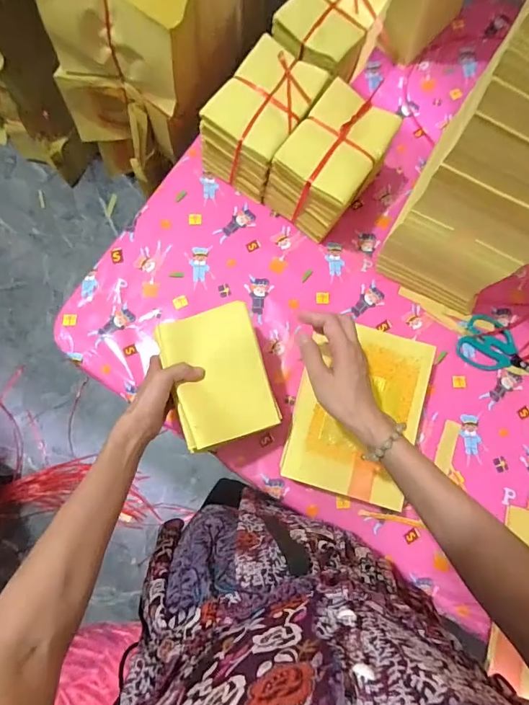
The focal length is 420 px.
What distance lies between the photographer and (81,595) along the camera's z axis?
14.42 inches

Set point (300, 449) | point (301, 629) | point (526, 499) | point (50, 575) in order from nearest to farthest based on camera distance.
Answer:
point (301, 629) → point (50, 575) → point (300, 449) → point (526, 499)

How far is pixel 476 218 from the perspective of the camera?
51.5 cm

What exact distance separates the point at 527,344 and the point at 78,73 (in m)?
0.883

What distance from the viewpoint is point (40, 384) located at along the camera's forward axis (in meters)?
1.365

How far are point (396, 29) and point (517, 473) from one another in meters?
0.751

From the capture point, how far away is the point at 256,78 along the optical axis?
61.3cm

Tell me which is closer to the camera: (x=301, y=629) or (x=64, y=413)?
(x=301, y=629)

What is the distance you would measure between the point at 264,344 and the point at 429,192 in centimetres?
30.9

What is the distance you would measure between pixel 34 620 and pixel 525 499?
63.5 cm

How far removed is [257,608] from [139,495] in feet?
3.557

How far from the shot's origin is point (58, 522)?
0.390 meters

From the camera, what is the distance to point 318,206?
616 millimetres

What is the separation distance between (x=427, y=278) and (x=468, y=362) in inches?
6.05

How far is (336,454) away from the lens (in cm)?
55.6

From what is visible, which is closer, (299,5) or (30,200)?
(299,5)

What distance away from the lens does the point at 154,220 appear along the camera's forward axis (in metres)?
0.698

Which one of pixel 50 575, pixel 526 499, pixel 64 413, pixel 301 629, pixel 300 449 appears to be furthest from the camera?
pixel 64 413

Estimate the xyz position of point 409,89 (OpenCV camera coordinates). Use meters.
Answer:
(0.264, -0.477, 0.770)

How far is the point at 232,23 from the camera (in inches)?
34.07

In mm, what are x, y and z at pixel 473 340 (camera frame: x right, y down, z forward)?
(334, -19, 676)

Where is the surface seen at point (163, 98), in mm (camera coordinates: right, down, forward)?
(-174, -439, 733)

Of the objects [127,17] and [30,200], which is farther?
[30,200]
